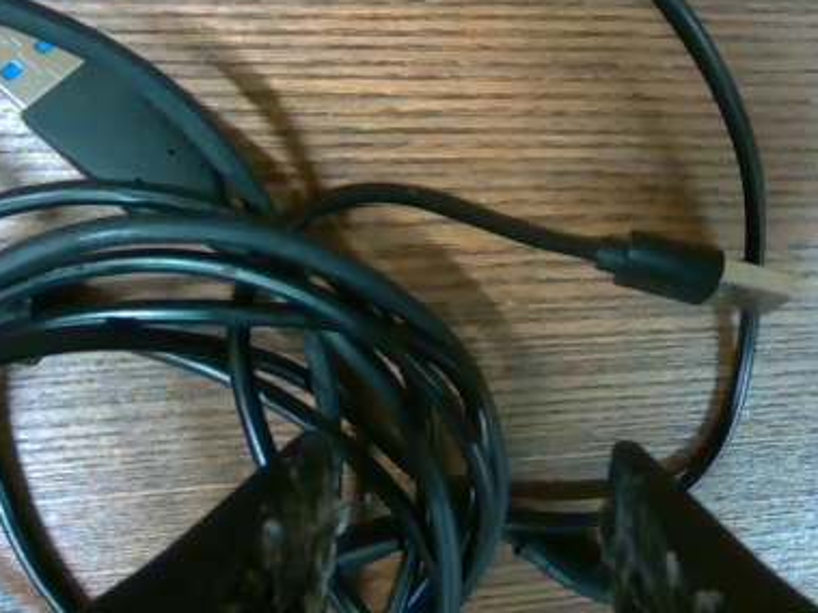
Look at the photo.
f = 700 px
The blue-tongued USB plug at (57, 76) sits 4 inches from the camera.
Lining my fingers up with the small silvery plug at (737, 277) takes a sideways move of 2 inches right.
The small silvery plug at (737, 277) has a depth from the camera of 5 inches.
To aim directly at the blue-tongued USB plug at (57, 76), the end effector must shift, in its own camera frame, up.
